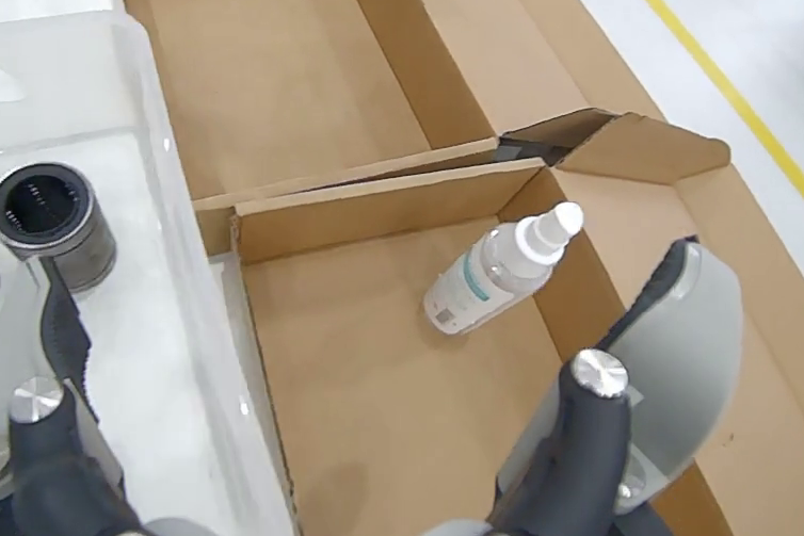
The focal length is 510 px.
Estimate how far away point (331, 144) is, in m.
0.390
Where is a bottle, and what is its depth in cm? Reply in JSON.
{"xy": [512, 261], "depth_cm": 25.3}
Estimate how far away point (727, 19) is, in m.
1.764
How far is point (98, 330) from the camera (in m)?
0.303
